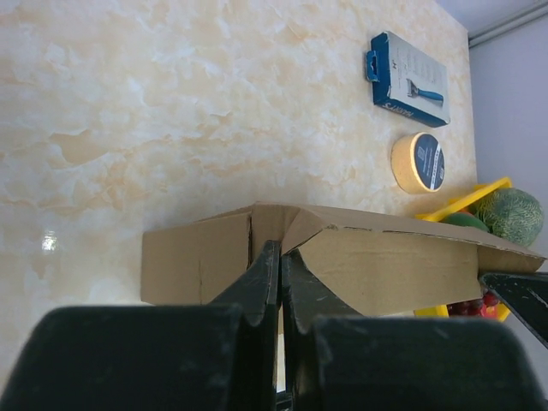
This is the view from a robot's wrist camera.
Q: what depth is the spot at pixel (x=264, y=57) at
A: 41.2 centimetres
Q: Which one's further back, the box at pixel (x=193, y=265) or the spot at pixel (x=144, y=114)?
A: the spot at pixel (x=144, y=114)
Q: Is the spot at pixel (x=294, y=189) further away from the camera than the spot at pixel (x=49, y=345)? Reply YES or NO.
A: YES
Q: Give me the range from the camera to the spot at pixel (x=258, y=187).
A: 39.0 centimetres
